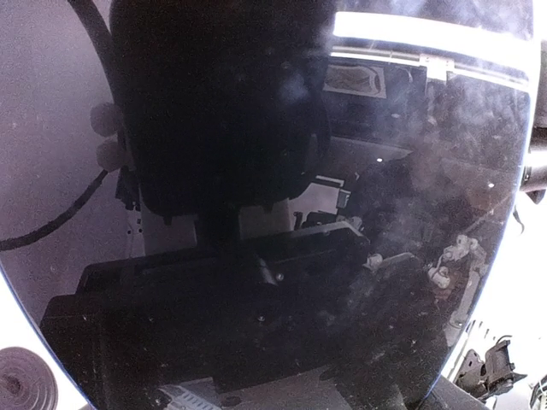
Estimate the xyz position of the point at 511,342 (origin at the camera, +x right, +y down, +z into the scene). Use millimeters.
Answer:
(427, 248, 386)

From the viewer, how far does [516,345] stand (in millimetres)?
376

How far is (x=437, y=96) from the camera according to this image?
47 mm

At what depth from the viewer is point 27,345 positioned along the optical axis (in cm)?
27.5

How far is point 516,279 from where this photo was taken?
0.527m

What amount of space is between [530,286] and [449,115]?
74.5 cm

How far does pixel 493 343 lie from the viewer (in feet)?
1.830

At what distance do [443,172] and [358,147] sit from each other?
19 millimetres

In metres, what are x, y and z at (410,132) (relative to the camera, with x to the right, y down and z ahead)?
(0.024, -0.013, 0.049)

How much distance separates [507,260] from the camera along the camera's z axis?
1.791 feet

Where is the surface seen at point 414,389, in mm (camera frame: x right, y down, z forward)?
(40, 52, 68)

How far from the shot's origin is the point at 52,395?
249 millimetres

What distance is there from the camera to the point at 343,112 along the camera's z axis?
0.156 ft

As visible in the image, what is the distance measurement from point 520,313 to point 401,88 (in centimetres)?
79.1

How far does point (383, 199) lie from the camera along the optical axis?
0.053 metres

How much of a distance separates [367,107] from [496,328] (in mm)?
823
